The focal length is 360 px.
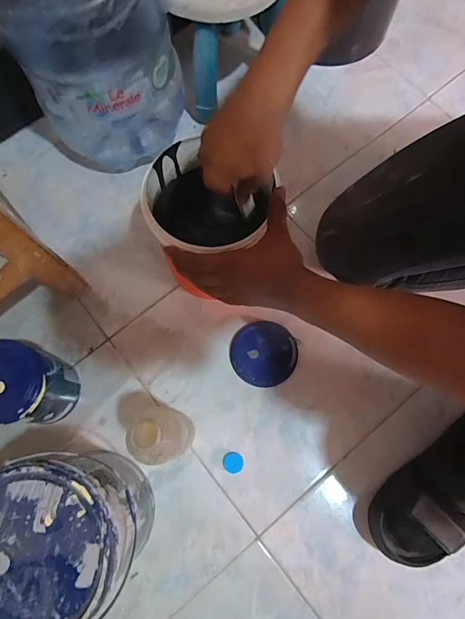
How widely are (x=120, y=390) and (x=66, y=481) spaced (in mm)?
226

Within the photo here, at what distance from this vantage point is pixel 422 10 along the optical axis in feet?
2.638

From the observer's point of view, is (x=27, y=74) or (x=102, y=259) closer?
(x=27, y=74)

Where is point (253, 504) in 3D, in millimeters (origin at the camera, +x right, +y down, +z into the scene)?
(31, 301, 531)

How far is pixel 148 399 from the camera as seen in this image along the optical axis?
0.580 m

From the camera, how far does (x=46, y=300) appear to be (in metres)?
0.638

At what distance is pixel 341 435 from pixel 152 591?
1.177 ft

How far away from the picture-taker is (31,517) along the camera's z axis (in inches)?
13.98

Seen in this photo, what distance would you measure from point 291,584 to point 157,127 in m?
0.802

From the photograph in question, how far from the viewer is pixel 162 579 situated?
492 mm

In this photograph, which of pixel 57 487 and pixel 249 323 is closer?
pixel 57 487

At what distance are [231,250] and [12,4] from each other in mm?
377

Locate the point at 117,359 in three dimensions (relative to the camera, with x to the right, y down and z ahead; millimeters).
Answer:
(-196, 89, 605)

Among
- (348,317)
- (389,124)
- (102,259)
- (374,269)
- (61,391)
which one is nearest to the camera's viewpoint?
(348,317)

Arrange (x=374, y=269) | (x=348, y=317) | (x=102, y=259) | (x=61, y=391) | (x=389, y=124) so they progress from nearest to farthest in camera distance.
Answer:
(x=348, y=317) < (x=374, y=269) < (x=61, y=391) < (x=102, y=259) < (x=389, y=124)

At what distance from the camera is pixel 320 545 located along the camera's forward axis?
51.2 centimetres

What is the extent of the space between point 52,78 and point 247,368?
0.501 metres

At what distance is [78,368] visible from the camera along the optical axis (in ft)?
1.974

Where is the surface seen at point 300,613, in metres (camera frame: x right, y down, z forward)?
(0.098, 0.440, 0.490)

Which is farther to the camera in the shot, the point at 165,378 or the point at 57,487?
the point at 165,378

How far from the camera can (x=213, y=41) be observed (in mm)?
608

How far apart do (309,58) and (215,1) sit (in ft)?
1.108

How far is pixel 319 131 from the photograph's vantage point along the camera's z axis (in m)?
0.731
